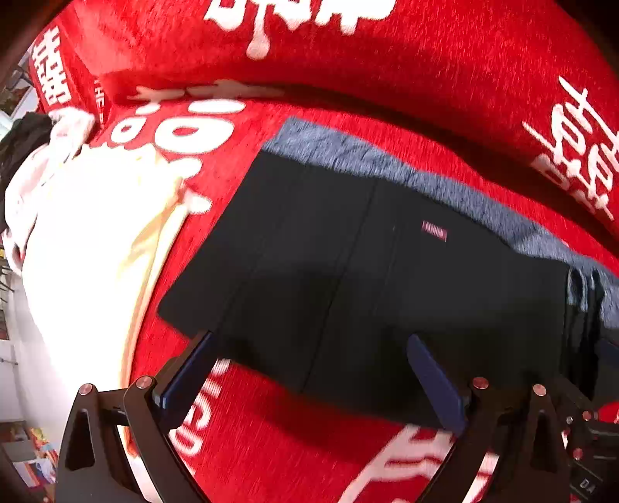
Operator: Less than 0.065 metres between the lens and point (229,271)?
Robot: No.
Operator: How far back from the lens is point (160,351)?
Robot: I'd estimate 15.9 centimetres.
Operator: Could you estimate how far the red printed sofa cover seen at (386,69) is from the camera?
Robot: Around 14.7 centimetres.
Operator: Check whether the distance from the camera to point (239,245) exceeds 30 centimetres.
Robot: No.
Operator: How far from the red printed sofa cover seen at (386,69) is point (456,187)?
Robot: Best guess: 11.9 centimetres.
